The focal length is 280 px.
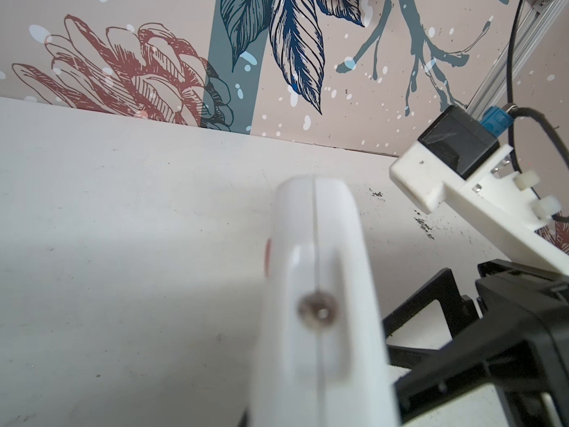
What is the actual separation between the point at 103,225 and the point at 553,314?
0.990 feet

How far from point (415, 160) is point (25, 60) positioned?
468mm

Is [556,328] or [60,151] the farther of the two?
[60,151]

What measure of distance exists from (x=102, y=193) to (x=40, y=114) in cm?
14.8

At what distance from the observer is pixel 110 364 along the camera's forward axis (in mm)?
192

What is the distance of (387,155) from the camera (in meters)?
0.686

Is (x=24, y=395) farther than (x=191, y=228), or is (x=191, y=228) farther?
(x=191, y=228)

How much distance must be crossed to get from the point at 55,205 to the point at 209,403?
20.6 centimetres

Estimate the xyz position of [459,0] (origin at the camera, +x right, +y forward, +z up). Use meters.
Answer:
(0.343, 0.483, 0.388)

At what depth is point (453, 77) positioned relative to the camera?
1.946 feet

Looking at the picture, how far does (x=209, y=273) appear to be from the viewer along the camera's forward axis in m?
0.259

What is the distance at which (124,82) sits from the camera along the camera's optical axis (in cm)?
41.0

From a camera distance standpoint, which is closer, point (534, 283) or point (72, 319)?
point (534, 283)

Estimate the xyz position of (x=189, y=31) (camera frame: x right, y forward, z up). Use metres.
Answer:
(-0.133, 0.396, 0.243)

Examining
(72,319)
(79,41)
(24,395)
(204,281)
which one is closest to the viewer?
(24,395)

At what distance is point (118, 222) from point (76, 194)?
4.9cm

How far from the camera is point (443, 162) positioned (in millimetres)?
129

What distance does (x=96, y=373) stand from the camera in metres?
0.186

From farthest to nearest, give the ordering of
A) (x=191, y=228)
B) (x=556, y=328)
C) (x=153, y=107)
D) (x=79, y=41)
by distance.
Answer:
(x=153, y=107)
(x=79, y=41)
(x=191, y=228)
(x=556, y=328)

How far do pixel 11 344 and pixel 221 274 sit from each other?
5.18 inches

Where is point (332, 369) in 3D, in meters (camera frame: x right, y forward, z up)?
(0.011, 0.063, -0.032)

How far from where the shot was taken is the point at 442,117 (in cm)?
13.2

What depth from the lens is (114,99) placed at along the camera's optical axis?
418 mm
